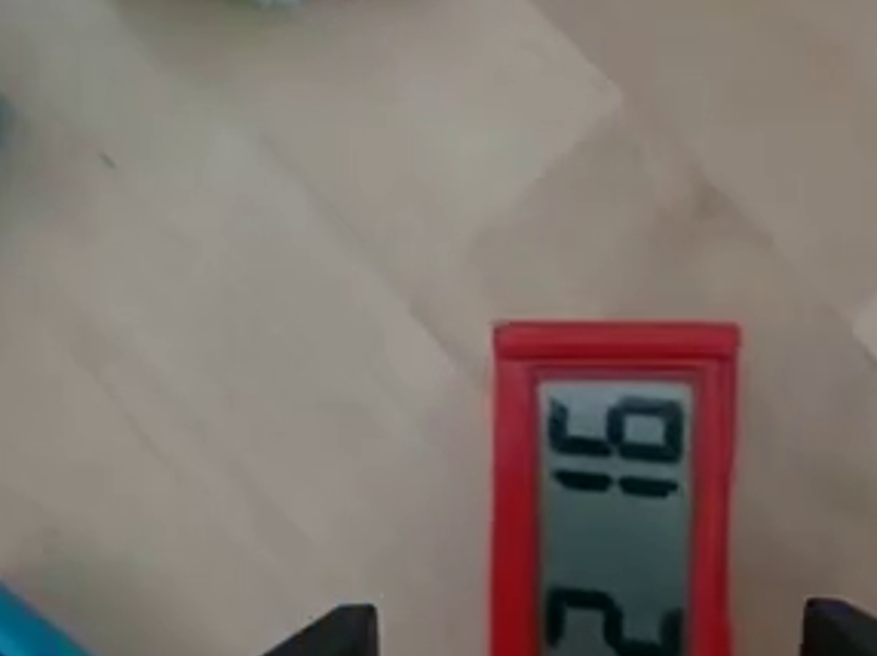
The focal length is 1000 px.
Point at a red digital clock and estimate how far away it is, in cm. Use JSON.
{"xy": [614, 390], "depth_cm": 14.0}
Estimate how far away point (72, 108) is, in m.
0.16
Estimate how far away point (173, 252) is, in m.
0.16
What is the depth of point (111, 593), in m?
0.16
